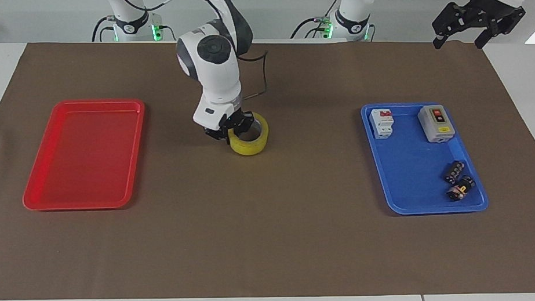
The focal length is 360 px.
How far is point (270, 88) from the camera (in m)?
1.13
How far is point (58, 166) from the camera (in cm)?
95.3
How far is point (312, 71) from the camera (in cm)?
117.8
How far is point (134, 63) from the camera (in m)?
1.18
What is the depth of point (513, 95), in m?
1.14
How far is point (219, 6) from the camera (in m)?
0.80
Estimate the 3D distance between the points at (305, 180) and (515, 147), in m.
0.63
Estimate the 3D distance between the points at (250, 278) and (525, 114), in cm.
97.2
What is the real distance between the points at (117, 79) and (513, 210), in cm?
117.5
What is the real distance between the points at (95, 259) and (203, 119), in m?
0.41
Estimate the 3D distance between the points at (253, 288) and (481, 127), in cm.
81.7
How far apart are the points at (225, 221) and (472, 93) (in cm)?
88.3
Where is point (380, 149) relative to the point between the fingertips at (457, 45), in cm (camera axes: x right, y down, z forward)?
-6.3, 24.3, 25.1
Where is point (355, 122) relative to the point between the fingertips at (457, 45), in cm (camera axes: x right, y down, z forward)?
-10.9, 16.8, 32.3
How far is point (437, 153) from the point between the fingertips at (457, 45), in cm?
38.3
